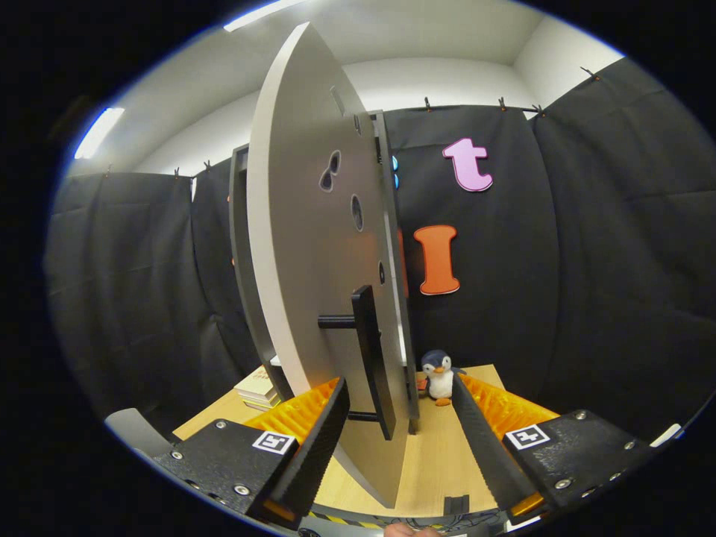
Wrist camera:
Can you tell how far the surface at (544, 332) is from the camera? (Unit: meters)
The depth is 0.739m.
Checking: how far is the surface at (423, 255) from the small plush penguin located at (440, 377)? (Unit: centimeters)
Straight line: 50.1cm.
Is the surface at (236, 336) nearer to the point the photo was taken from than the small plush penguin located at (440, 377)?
no
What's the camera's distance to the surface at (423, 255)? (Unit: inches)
Its depth is about 34.9in.
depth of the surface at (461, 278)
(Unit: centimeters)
About 84.9cm.
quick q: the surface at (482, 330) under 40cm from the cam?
no
